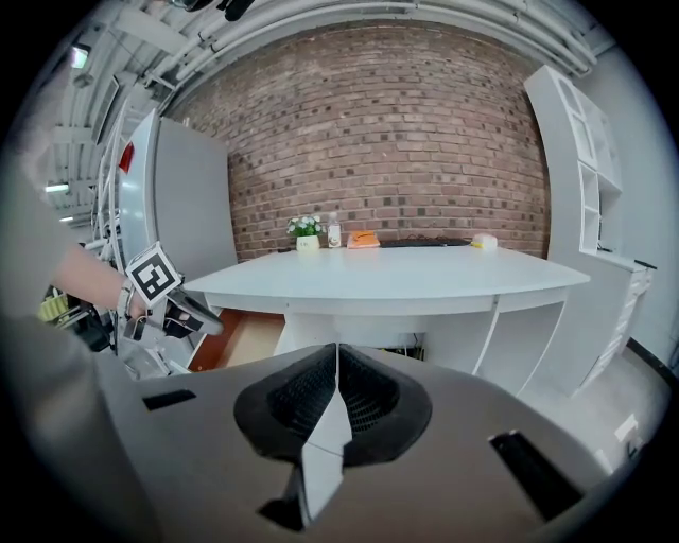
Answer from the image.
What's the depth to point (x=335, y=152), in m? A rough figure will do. 0.76 m
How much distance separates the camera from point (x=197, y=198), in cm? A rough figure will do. 64 cm
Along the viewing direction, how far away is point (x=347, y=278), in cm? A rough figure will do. 35 cm
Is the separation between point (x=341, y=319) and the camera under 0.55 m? no
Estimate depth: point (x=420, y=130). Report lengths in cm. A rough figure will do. 65 cm
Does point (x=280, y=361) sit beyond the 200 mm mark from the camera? no
